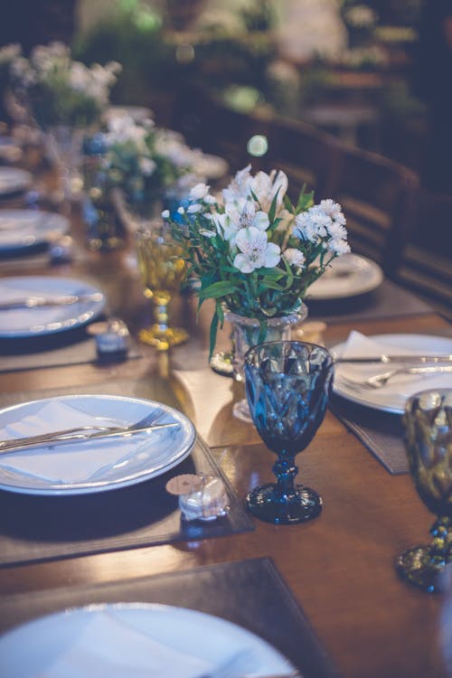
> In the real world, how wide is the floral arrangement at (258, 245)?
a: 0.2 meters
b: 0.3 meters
a
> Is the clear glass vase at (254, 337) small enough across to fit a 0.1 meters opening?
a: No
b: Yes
b
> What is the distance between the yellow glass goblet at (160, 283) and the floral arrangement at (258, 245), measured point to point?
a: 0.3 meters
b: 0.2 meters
a
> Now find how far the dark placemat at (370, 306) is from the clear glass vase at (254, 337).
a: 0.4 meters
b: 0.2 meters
a
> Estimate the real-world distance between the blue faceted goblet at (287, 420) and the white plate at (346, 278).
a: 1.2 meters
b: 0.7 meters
b
